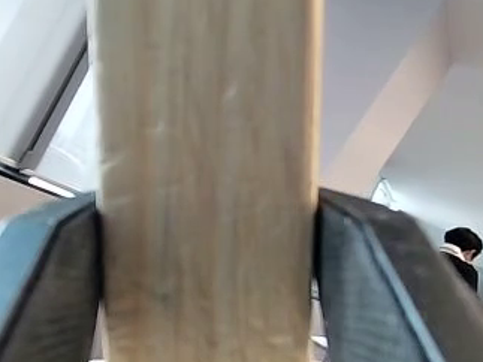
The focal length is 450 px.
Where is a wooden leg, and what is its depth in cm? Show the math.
Location: (207, 39)
Edge pixels: (103, 233), (311, 233)
Span in pixels = 311 - 103 = 208 px
Real span ~ 3.9 cm
Depth = focal length * real span / span in pixels = 450 * 3.9 / 208 = 8.4 cm
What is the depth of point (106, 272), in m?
0.087
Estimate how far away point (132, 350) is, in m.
0.088
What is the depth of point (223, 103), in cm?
8.3
